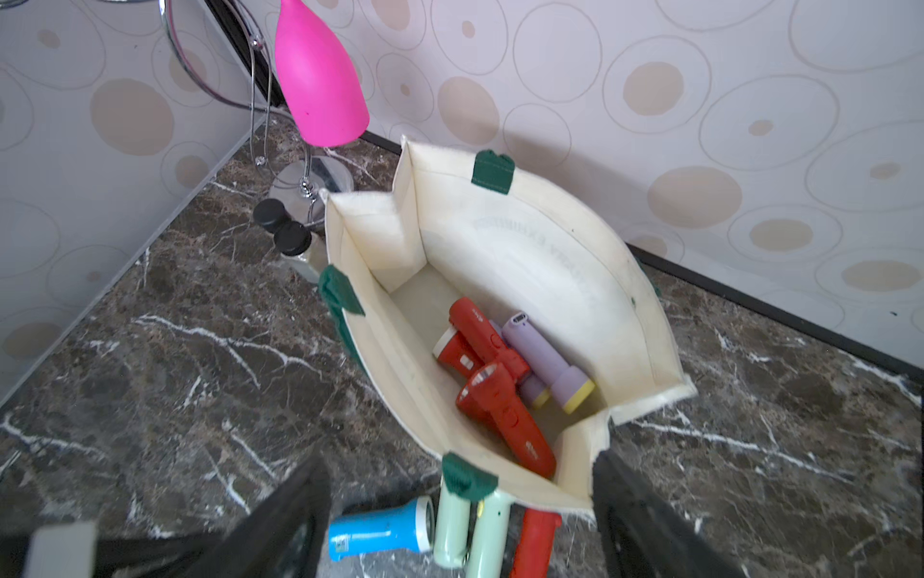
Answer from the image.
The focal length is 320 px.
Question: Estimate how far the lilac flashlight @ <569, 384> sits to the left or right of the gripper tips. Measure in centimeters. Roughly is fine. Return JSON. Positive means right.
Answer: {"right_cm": 12}

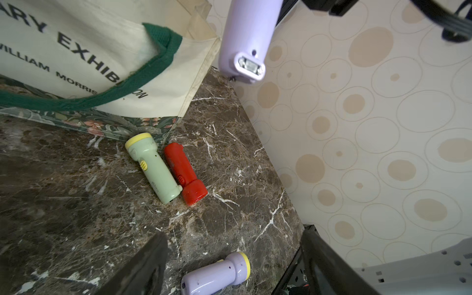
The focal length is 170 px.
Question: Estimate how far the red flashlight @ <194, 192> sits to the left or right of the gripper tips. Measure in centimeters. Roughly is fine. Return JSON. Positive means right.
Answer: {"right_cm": -7}

